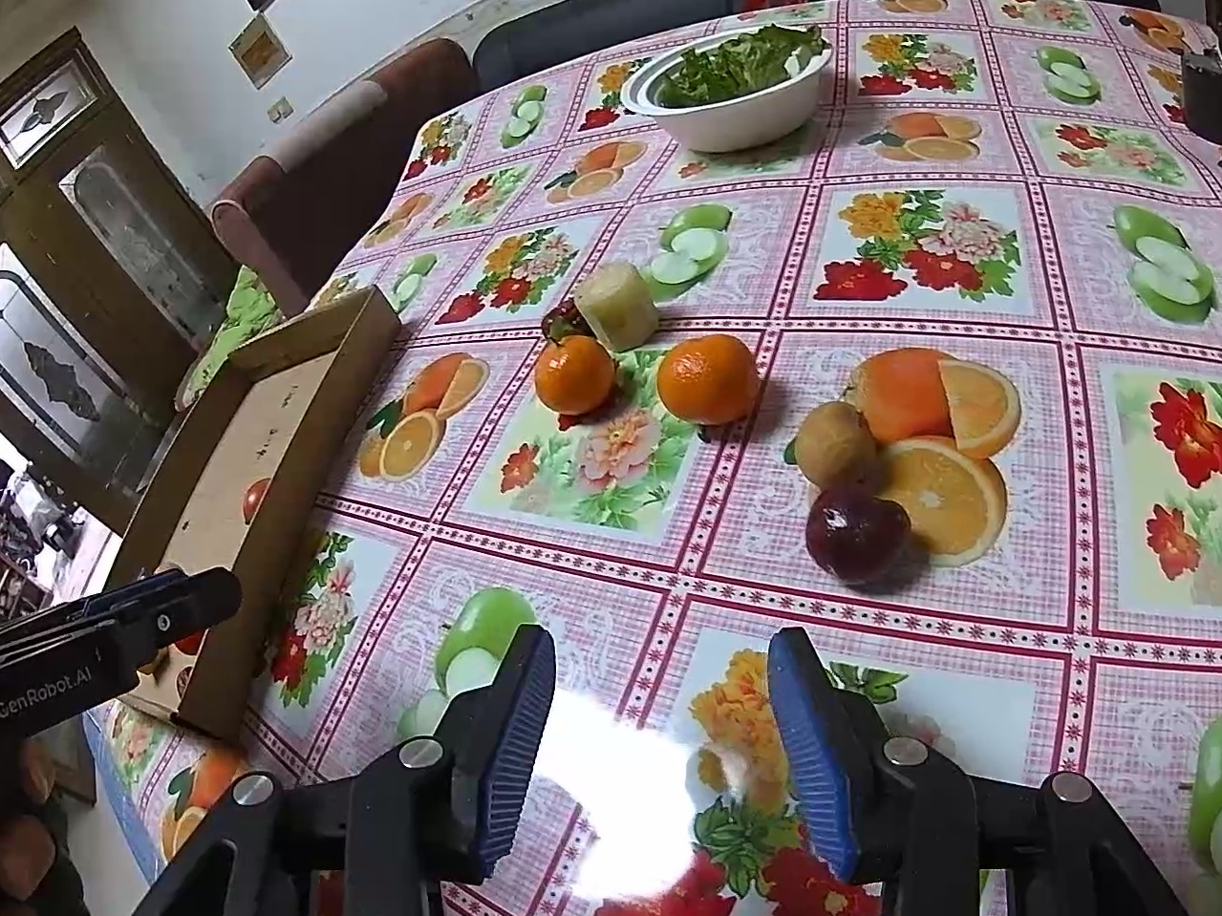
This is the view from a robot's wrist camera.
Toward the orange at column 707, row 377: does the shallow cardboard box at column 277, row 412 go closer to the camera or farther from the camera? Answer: closer
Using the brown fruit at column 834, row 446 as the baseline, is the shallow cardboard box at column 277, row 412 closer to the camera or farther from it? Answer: farther
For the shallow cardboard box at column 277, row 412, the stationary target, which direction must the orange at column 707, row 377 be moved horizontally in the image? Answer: left
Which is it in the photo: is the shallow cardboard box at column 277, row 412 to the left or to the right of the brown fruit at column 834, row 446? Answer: left
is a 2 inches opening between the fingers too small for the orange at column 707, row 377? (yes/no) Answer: no
